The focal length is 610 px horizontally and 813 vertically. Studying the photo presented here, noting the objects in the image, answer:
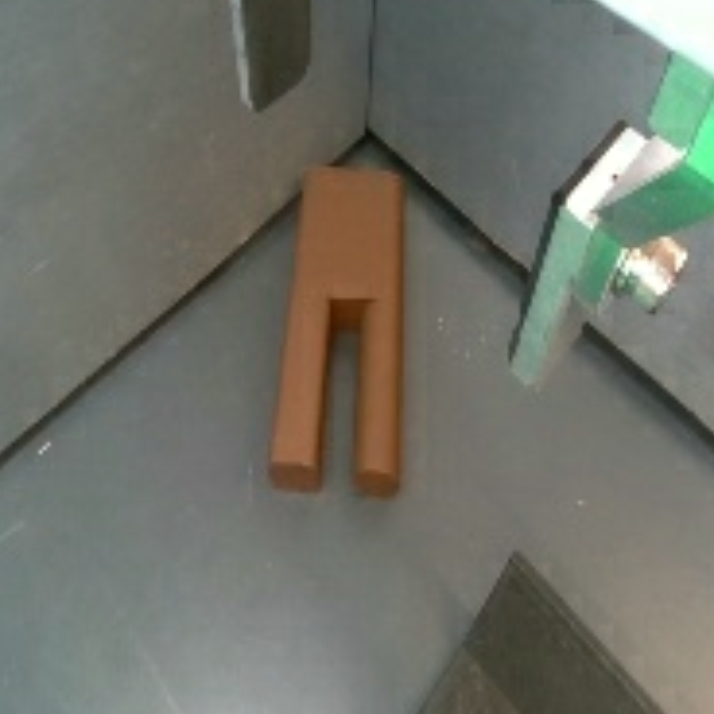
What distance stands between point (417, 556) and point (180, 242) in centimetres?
18.3

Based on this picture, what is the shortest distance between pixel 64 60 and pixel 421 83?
0.682ft

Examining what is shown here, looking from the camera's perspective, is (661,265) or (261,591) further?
(261,591)

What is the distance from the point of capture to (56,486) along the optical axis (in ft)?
1.002

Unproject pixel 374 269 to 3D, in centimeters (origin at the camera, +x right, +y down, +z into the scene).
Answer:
(0.9, -3.6, 33.3)

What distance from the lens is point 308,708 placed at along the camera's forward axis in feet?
0.864

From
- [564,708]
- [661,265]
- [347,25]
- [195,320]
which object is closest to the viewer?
[661,265]

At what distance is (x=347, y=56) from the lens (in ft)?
1.280

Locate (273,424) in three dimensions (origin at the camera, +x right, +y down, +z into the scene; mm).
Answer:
(-40, 24, 295)

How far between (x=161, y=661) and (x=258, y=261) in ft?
0.574

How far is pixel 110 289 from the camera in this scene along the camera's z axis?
1.066ft

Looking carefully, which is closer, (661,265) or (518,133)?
(661,265)

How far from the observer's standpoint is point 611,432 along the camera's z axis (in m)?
0.318

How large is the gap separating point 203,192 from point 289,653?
19.5 centimetres

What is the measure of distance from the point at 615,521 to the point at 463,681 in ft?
0.320

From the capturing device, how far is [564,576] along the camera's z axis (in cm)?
28.7

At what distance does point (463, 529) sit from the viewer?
11.67 inches

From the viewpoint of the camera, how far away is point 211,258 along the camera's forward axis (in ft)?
1.157

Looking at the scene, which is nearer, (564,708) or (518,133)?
(564,708)

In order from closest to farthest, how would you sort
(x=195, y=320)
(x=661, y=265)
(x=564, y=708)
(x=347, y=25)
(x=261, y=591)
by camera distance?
1. (x=661, y=265)
2. (x=564, y=708)
3. (x=261, y=591)
4. (x=195, y=320)
5. (x=347, y=25)

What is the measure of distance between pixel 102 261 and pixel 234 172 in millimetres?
85

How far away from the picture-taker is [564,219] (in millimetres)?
108

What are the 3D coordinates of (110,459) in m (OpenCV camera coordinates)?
(-0.126, 0.039, 0.312)
